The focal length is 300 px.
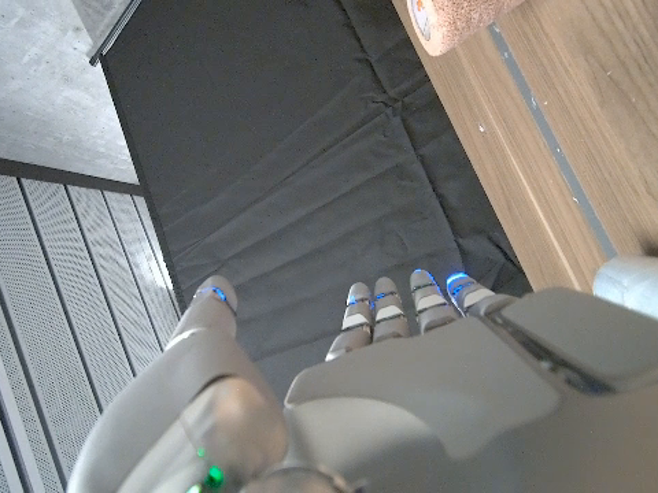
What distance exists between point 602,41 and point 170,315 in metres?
1.953

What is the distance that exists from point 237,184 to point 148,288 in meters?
1.210

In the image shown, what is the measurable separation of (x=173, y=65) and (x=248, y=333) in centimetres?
79.6

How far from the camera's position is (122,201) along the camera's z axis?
1788 mm

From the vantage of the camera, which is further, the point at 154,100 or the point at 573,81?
the point at 154,100

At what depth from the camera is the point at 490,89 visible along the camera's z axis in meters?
0.375

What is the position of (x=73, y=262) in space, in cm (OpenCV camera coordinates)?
(-121.7, 6.9, 135.3)

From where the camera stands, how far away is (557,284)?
43.4 centimetres

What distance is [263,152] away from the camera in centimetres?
81.6

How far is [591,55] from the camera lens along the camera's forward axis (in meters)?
0.217

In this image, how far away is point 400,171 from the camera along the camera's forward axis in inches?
27.16

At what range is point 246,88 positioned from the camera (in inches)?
32.87

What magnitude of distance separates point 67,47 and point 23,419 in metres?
1.209

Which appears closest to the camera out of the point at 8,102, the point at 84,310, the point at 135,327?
the point at 8,102

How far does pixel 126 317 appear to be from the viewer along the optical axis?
4.830ft

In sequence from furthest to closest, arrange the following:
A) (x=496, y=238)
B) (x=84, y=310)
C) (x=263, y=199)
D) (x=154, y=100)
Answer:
(x=84, y=310) > (x=154, y=100) > (x=263, y=199) > (x=496, y=238)

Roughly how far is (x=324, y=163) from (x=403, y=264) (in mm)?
294

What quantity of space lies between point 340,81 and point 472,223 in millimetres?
419

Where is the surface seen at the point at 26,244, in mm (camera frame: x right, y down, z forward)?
(-1294, -8, 1205)

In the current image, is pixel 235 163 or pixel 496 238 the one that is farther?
pixel 235 163

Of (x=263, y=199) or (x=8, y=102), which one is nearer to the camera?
(x=263, y=199)

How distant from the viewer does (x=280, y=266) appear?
806 millimetres

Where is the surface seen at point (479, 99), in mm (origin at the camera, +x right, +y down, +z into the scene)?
(190, -173, 414)
